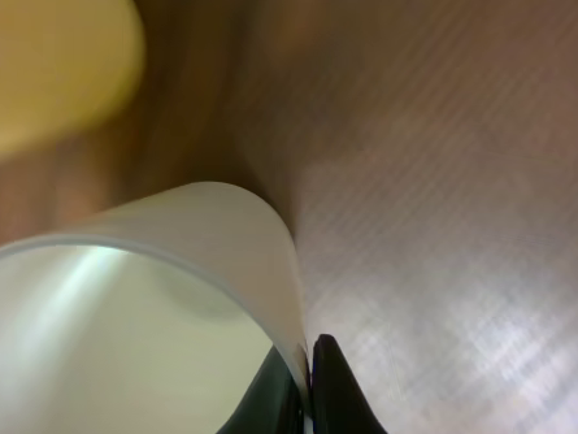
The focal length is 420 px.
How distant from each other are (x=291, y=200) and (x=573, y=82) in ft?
0.326

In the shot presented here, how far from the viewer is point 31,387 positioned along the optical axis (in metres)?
0.110

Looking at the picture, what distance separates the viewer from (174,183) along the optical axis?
155 millimetres

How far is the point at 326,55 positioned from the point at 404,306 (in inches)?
3.70

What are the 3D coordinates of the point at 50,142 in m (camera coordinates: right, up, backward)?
(-0.087, 0.027, -0.156)

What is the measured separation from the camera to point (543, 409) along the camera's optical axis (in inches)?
6.39

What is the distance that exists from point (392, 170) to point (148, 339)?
4.02 inches

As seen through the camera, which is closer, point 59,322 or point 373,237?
point 59,322

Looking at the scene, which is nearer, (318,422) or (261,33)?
(318,422)

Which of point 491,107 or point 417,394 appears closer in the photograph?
point 491,107

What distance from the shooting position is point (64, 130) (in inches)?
5.95

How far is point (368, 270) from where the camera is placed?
0.509ft

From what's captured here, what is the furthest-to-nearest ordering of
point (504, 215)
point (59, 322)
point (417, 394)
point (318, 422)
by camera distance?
point (417, 394), point (504, 215), point (59, 322), point (318, 422)

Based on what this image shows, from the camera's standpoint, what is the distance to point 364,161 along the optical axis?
0.145 m

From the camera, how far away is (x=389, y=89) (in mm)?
138

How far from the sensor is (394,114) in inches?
5.50

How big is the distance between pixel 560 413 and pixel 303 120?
5.99 inches

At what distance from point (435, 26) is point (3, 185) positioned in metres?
0.166

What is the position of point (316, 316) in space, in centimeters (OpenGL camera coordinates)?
(1.1, -3.8, -16.2)

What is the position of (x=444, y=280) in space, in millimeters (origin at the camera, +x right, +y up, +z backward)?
(57, -23, -153)

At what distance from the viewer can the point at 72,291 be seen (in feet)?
0.413

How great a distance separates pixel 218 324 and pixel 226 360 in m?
0.015

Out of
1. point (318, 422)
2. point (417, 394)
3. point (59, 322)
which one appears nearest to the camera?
point (318, 422)
